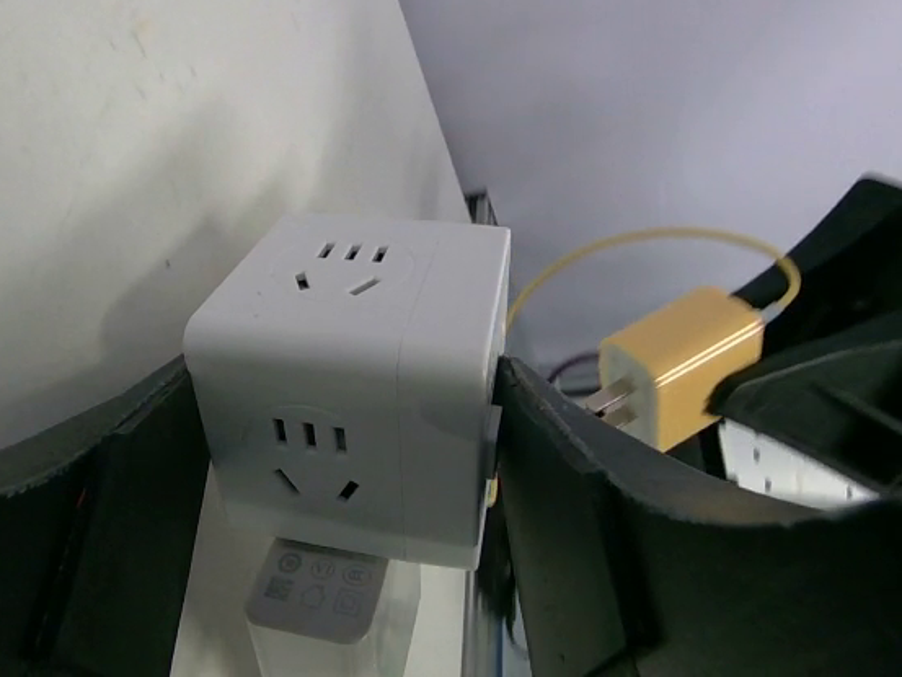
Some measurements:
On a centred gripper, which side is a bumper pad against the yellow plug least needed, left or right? left
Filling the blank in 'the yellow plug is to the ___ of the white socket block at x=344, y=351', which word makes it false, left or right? left
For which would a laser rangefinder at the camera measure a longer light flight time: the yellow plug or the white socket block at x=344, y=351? the yellow plug
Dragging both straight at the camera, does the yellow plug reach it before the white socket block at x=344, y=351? no
